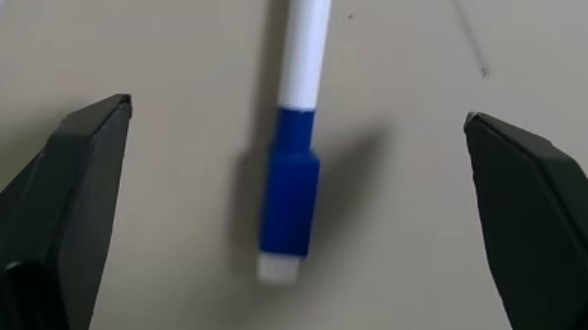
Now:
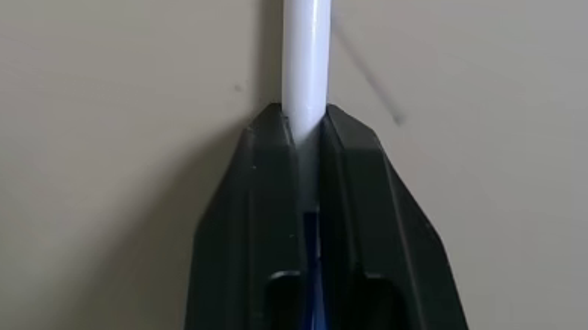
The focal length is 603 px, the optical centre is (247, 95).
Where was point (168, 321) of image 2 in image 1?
[258, 208]
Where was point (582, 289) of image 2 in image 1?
out of view
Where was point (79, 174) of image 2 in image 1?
[206, 70]
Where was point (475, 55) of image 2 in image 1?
[560, 27]
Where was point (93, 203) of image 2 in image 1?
[213, 97]
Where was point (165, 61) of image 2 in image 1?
out of view
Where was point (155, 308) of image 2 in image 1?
[249, 195]
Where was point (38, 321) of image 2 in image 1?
[148, 189]
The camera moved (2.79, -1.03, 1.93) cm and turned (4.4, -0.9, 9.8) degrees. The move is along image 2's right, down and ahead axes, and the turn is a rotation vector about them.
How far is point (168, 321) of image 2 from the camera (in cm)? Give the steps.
In image 1: (258, 208)
Lens distortion: small
Corrected for the turn = (258, 208) rotated by (-4.4, 0.9, -9.8) degrees = (291, 252)
Disparity in x = 291 - 168 = 123 px
Pixels from centre = 291 - 247 = 44 px
Depth = (focal length · move right - pixels from centre · move ahead) / disparity = (603 · 2.79 - 44 · 1.93) / 123 = (1682.37 - 84.92) / 123 = 1597.45 / 123 = 13.0 cm
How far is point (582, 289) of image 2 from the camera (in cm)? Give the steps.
In image 1: out of view, so can't triangulate
Depth by eye ≈ 13.4 cm
